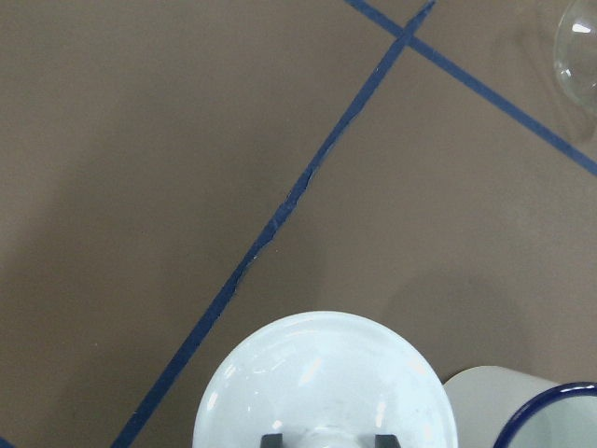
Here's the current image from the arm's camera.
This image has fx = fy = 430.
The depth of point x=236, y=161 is 31.2 cm.
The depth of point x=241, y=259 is 30.2 cm.
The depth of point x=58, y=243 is 29.2 cm.
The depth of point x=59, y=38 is 31.2 cm.
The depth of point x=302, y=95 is 32.4 cm.
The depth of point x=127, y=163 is 30.4 cm.
